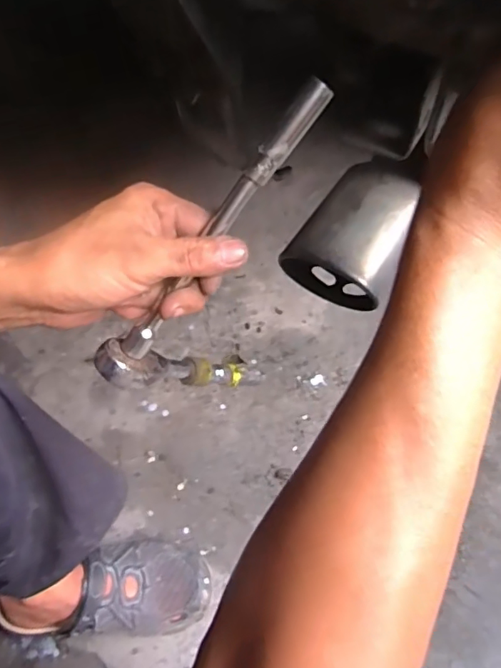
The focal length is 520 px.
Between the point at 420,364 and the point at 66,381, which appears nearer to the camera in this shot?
the point at 420,364

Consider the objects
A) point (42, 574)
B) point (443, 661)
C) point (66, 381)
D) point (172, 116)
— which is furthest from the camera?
point (172, 116)

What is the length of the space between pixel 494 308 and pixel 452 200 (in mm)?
48

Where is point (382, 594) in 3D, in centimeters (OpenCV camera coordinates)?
(5.0, 9.7, 20.0)

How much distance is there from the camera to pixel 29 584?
0.578 meters

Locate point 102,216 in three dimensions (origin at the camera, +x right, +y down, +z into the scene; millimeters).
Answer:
(-84, -67, 292)

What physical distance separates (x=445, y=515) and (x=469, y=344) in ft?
0.224

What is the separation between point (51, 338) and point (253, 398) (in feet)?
1.239

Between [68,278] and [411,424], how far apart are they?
191 millimetres

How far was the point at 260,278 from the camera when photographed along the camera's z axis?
995 millimetres

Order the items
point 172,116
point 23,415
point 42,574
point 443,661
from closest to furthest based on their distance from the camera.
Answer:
point 23,415 → point 42,574 → point 443,661 → point 172,116

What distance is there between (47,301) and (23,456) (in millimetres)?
243

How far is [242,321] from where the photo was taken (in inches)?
36.67

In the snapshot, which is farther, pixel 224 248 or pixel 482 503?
pixel 482 503

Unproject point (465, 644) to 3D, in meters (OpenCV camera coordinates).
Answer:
(0.263, 0.378, 0.655)

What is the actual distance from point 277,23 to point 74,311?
232 mm

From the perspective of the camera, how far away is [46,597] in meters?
0.599

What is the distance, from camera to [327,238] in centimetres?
44.3

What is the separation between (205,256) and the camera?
11.73 inches

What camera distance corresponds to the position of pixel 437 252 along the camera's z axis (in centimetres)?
21.5

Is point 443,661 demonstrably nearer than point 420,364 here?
No

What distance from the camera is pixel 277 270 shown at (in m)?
1.005

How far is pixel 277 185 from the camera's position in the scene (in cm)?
112.1
